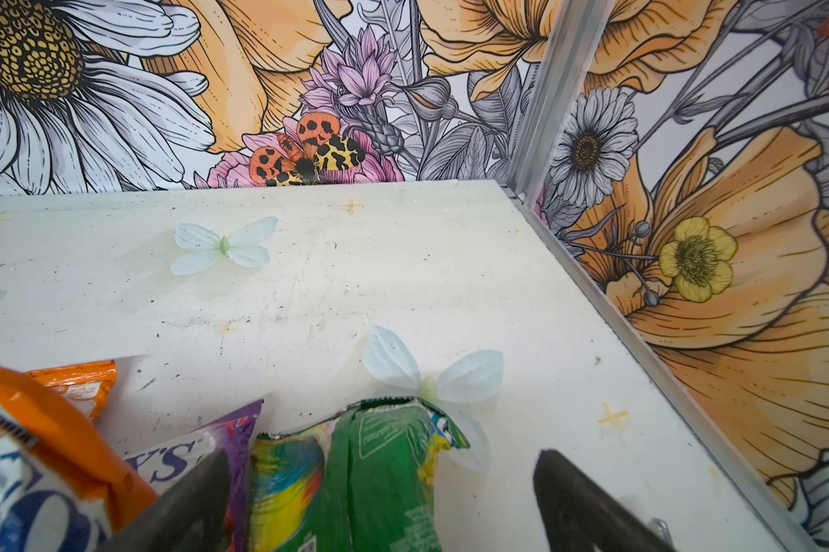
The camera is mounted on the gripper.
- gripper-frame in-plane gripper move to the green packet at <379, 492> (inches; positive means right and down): [0.0, 0.9]
